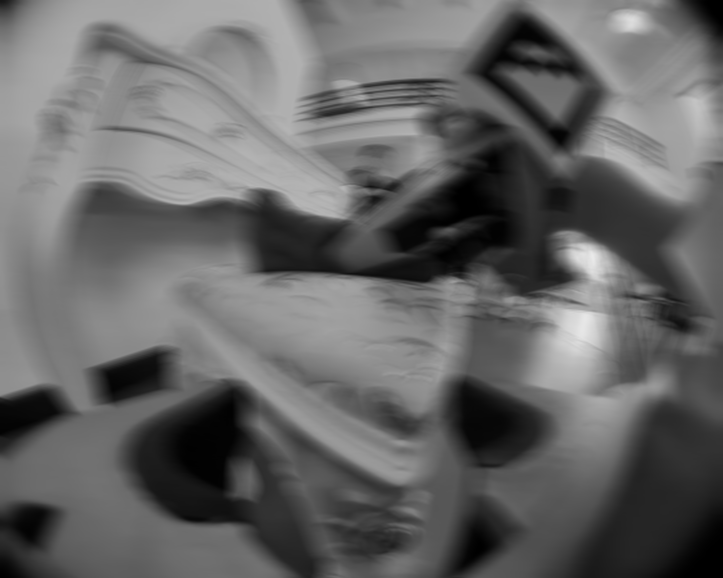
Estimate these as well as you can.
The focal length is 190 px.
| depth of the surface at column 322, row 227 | 137 mm |
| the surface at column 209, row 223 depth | 626 mm |
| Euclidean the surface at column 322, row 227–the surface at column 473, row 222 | 104 mm |
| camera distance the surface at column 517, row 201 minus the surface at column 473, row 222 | -25 mm |
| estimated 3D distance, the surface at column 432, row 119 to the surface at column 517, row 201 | 92 mm |
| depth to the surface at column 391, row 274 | 136 mm |
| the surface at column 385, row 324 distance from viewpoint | 67 mm |
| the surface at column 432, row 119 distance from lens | 116 mm |
